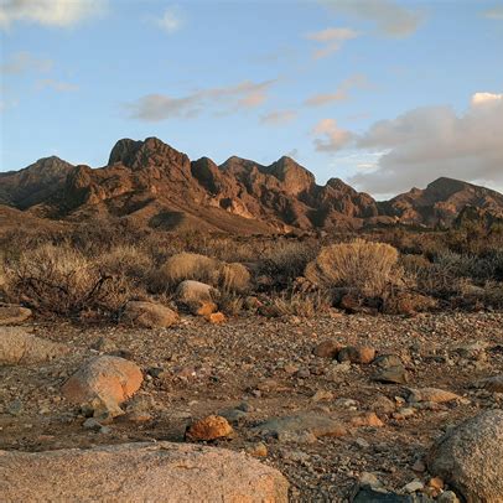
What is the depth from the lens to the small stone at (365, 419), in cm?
464.1
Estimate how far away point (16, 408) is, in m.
5.043
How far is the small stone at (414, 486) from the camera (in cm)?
335.2
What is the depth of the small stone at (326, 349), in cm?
700.8
